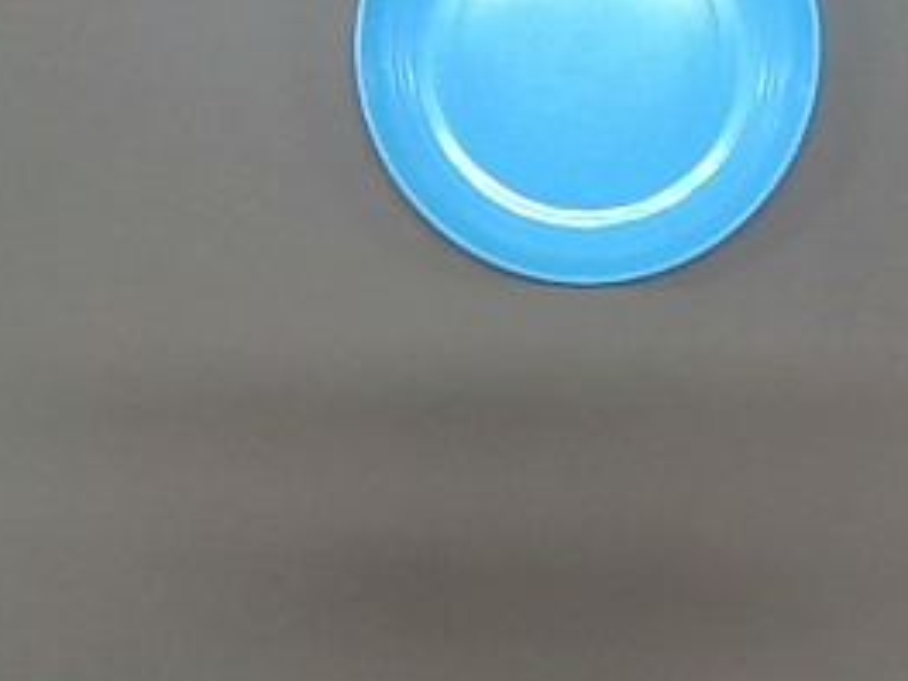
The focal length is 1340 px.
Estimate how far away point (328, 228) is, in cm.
60.6
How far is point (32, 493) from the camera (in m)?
0.633
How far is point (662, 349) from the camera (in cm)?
61.5
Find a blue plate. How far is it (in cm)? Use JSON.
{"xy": [589, 1], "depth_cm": 57.8}
